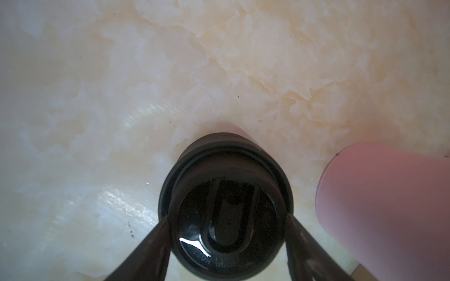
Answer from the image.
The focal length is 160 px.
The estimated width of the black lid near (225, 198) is 3.0 inches.
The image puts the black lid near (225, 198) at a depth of 3.5 inches.
